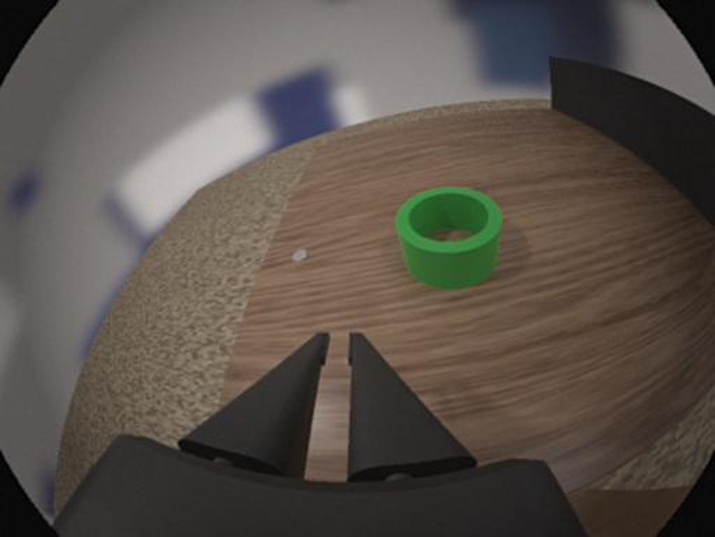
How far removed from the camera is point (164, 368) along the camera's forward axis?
1341 millimetres

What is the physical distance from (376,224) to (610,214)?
0.329 m

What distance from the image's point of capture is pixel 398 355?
0.623ft

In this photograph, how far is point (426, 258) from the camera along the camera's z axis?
0.200 m

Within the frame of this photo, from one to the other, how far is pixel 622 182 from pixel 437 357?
43.0 centimetres

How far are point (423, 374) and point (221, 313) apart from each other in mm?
1716

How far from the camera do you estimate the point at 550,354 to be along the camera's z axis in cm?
14.4

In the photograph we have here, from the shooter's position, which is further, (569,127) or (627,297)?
(569,127)

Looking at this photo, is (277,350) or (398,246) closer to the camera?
(277,350)

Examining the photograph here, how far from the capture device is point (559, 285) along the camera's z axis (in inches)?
6.95

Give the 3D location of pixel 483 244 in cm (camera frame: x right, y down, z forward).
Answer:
(9.9, -1.9, 17.8)

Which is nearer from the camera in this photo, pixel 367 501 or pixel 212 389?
pixel 367 501

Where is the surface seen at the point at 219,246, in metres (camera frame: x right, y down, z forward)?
(-1.397, -0.220, 2.258)

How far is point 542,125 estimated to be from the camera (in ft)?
1.374

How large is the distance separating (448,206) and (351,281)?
5.22 inches

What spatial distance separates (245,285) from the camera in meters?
1.671

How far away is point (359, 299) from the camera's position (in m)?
0.242
